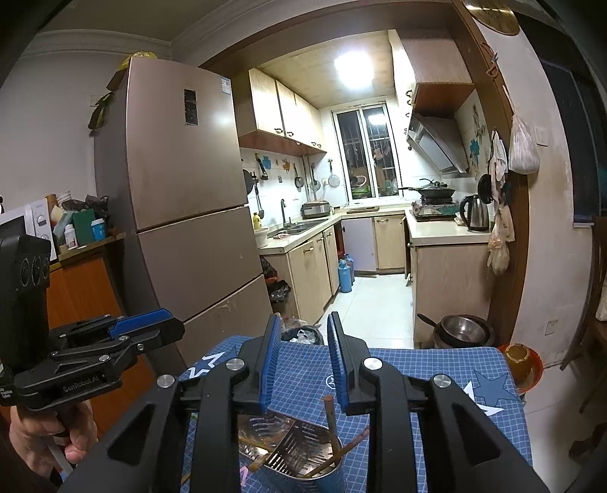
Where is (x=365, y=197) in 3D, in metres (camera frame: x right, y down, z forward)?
(0.904, -0.868, 3.193)

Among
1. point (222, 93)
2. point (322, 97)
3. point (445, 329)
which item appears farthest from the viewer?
point (322, 97)

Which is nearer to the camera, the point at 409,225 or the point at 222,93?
the point at 222,93

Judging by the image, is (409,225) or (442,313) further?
(409,225)

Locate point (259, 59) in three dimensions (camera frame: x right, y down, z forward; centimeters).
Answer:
(-28.3, -129.4, 109.2)

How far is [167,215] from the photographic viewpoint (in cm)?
69.7

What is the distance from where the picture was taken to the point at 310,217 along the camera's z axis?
299.2 centimetres

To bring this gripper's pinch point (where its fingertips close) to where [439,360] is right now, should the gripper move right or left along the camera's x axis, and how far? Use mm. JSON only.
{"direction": "right", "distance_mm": 299}

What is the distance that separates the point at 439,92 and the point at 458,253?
3.292 ft

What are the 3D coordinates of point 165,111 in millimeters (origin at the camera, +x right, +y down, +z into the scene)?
(-510, -544, 631)

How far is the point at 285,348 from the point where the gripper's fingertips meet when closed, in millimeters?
511

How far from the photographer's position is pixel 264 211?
7.506 ft

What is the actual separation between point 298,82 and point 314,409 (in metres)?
2.664

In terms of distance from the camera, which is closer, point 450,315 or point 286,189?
point 450,315

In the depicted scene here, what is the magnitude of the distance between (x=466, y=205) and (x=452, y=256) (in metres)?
0.355

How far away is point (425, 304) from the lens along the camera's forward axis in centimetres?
126.6

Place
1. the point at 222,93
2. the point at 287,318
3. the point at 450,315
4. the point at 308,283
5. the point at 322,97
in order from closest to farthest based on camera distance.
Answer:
the point at 222,93 → the point at 450,315 → the point at 287,318 → the point at 308,283 → the point at 322,97

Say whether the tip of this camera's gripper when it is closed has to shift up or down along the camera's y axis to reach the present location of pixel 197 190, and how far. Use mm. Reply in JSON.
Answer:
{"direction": "up", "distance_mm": 294}

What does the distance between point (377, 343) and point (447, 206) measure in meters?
1.177

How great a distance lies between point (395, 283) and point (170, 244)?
7.873 ft

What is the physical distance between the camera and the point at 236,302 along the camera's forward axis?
97.9cm

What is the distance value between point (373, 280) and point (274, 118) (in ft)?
6.859

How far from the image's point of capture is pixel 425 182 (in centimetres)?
258.3

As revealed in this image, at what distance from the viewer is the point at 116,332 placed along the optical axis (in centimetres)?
13.4

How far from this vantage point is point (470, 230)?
3.687ft

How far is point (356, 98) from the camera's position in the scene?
8.392 feet

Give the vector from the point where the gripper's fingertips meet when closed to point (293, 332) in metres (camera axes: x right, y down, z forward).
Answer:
(-0.062, 0.471, 1.405)
